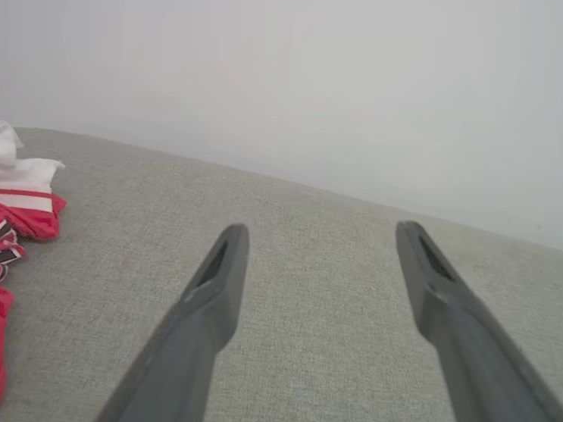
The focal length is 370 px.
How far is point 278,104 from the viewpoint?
1.814ft

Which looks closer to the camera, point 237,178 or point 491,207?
point 237,178

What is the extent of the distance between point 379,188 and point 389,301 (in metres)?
0.32

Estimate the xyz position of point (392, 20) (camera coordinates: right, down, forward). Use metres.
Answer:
(0.149, -0.258, 0.469)

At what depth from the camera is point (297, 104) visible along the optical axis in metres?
0.55

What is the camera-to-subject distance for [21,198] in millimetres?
283

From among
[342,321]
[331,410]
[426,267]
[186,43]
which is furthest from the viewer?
[186,43]

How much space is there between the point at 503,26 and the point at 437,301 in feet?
1.78

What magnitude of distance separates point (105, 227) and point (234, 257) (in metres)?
0.28

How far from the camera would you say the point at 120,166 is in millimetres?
423

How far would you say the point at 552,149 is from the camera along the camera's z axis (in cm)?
55.1

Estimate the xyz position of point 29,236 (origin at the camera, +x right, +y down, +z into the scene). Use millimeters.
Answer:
(-190, 18, 301)

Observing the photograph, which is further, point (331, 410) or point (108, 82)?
point (108, 82)

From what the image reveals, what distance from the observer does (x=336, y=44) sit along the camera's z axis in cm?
49.9

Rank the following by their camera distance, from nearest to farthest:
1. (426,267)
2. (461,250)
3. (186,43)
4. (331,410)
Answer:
1. (426,267)
2. (331,410)
3. (461,250)
4. (186,43)

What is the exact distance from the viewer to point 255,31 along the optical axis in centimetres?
50.0

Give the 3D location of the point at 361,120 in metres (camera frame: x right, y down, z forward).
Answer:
(0.122, -0.139, 0.554)

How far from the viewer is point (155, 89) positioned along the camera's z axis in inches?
21.86

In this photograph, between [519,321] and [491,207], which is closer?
[519,321]

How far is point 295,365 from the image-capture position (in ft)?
0.84

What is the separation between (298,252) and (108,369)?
17.4 centimetres

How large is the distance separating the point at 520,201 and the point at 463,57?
11.28 inches

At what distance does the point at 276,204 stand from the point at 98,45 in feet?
1.17
